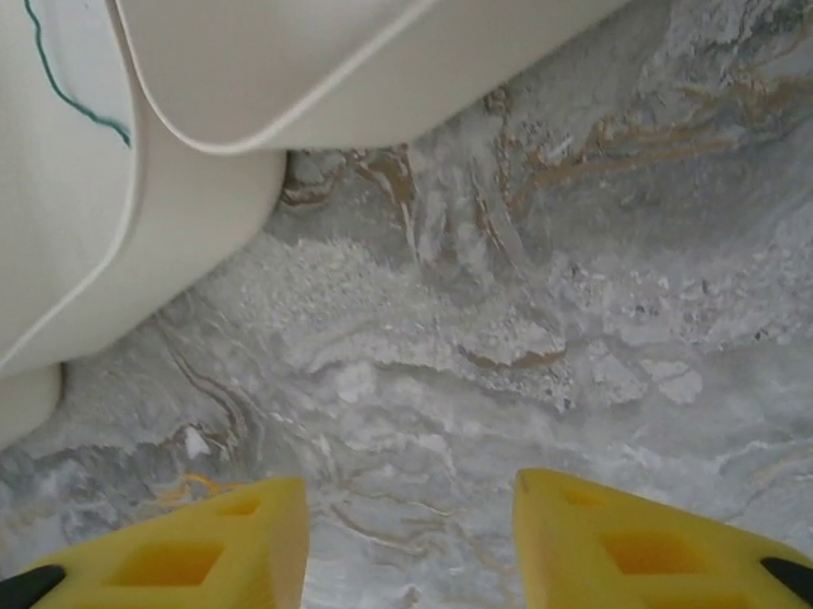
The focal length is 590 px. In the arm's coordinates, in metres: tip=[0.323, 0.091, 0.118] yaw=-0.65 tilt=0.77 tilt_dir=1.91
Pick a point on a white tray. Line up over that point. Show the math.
White tray: pixel (283, 30)
Where the gripper would land: (629, 379)
Gap right in the image ≈ -0.123 m
Gap up in the image ≈ 0.126 m
Image right, in the arm's axes = (cos(yaw), sin(yaw)) = (cos(-0.65), sin(-0.65)) = (0.796, -0.605)
Image up, in the arm's axes = (-sin(yaw), cos(yaw)) = (0.605, 0.796)
Move = gap right × image right + gap up × image up = -0.123 × (0.796, -0.605) + 0.126 × (0.605, 0.796) = (-0.022, 0.175) m
Target = tip + move = (0.323, 0.091) + (-0.022, 0.175) = (0.301, 0.266) m
Length of the move = √((-0.022)² + 0.175²) = 0.176 m
Lined up before moving (within 0.02 m)? 0.176 ≥ 0.02, so no
